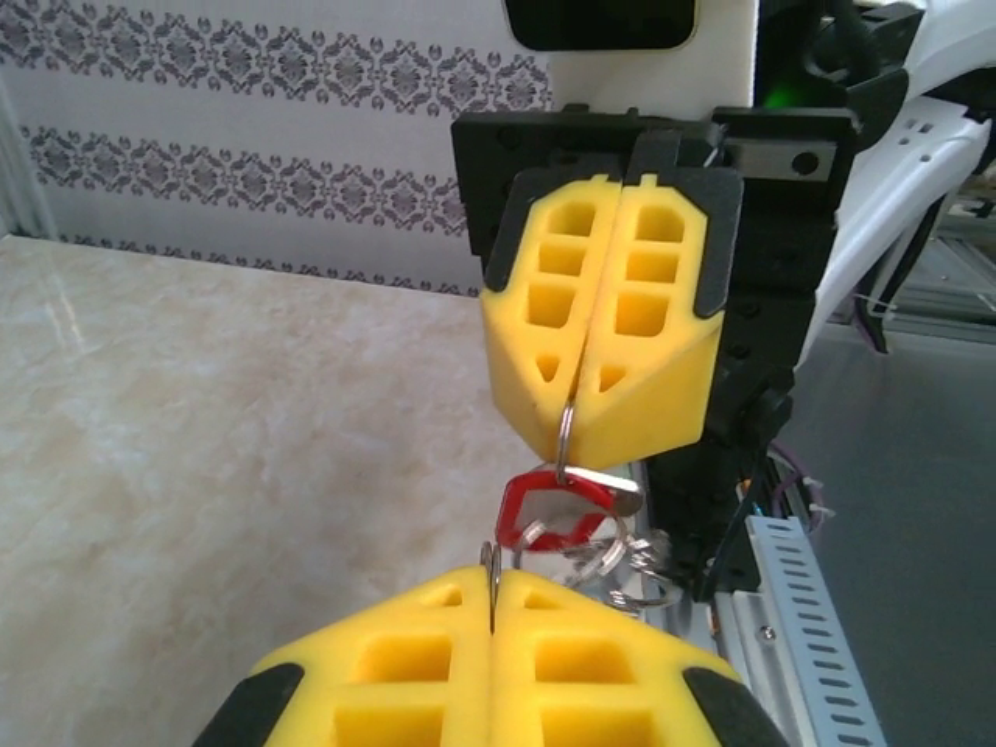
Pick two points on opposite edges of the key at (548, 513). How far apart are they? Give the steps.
True size ≈ 2.0 cm
Edges: (503, 502), (598, 526)
Size in pixels = sqrt((598 - 503)^2 + (526 - 502)^2) = 98 px
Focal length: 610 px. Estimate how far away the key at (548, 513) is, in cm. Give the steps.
Depth = focal length * true size / size in pixels = 610 * 2.0 / 98 = 12.4 cm
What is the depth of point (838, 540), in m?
0.452
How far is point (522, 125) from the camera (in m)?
0.158
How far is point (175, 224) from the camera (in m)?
0.757
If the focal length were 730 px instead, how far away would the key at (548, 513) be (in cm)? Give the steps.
Depth = focal length * true size / size in pixels = 730 * 2.0 / 98 = 14.9 cm
